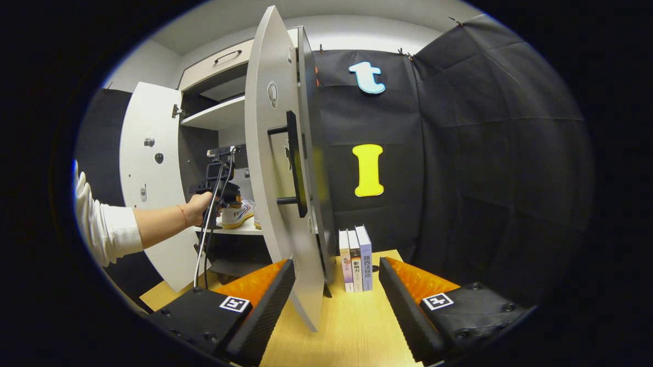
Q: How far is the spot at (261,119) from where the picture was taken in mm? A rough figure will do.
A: Roughly 184 mm.
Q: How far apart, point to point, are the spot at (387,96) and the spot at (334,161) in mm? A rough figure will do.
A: Roughly 539 mm in a straight line.
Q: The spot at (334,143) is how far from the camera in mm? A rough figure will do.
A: The camera is 895 mm from the spot at (334,143).
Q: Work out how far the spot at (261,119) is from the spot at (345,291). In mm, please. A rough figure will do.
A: Straight line: 631 mm.
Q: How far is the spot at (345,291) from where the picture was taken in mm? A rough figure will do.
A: I'd estimate 511 mm.
